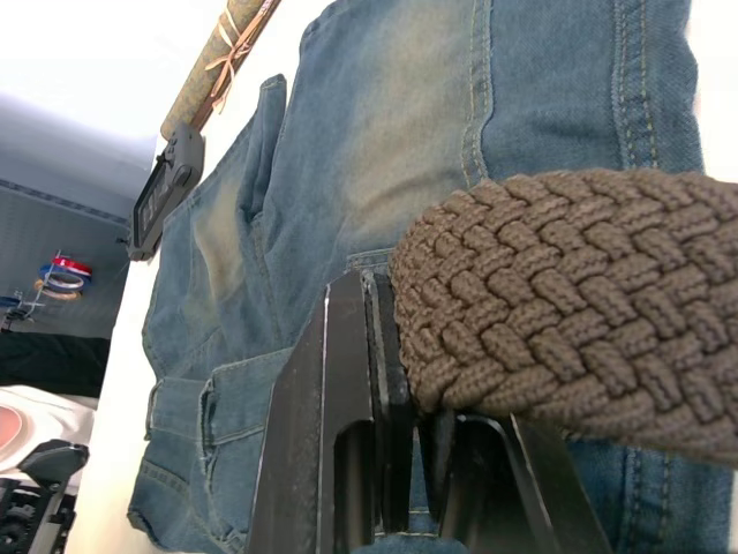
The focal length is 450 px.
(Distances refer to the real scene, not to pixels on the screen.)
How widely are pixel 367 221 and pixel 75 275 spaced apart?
1.010m

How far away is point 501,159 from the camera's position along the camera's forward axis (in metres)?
0.201

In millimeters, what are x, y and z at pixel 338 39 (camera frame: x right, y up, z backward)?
(-23, 190, -369)

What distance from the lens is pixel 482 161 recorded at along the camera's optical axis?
0.688ft

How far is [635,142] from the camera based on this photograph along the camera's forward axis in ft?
0.495

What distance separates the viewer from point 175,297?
498mm

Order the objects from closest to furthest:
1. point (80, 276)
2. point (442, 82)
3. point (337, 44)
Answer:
point (442, 82) < point (337, 44) < point (80, 276)

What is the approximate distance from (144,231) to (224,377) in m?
0.422

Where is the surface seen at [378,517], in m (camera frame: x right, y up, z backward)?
(0.002, -0.035, -0.063)

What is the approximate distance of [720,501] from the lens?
0.111 metres

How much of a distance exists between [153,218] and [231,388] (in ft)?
1.317

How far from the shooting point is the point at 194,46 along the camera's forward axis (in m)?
0.646

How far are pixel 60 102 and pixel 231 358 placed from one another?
81.3 cm

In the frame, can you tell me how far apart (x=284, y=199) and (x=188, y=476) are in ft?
0.730

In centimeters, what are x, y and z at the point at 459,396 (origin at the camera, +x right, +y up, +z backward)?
(1.2, -1.6, -5.7)

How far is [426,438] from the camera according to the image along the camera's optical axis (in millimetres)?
64

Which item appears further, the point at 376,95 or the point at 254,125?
the point at 254,125

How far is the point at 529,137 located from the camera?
0.190 metres

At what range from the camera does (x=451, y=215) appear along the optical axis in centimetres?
7.0

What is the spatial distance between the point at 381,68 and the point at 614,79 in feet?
0.600

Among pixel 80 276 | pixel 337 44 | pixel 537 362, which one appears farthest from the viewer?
pixel 80 276

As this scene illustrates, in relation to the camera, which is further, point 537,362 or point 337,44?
point 337,44

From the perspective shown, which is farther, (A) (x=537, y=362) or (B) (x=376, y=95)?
(B) (x=376, y=95)
